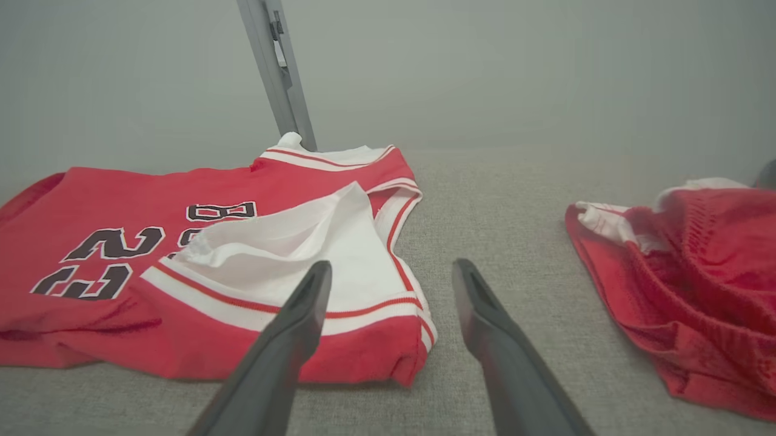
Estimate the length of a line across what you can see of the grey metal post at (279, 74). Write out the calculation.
Physical span ≈ 7.4 cm
Edges: (262, 79), (297, 69)
Span in the image = √((297 - 262)² + (79 - 69)²) = 36 px
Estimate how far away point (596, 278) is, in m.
0.18
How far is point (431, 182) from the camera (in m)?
0.29
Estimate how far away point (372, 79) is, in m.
0.57
